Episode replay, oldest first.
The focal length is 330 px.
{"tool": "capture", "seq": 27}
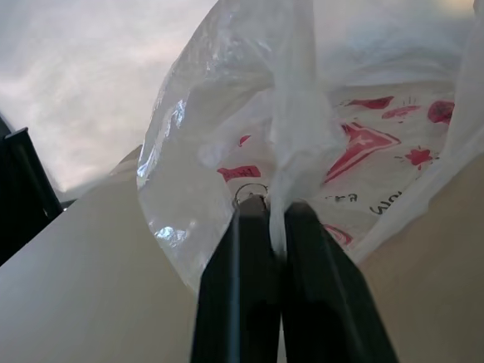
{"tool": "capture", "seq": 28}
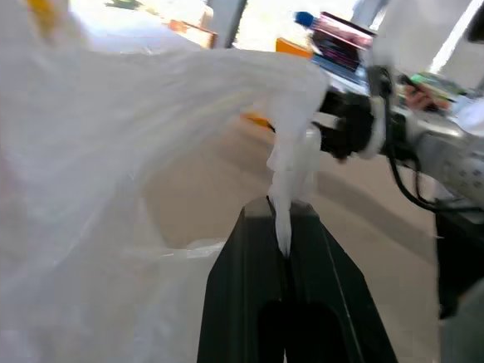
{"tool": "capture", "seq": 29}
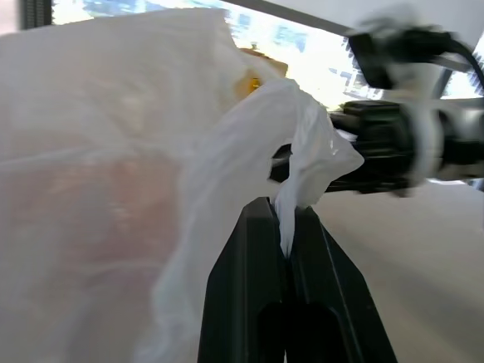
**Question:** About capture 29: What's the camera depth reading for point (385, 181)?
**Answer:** 231 mm

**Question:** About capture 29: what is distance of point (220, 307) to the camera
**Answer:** 60 mm

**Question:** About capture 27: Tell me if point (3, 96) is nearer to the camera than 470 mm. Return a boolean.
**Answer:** false

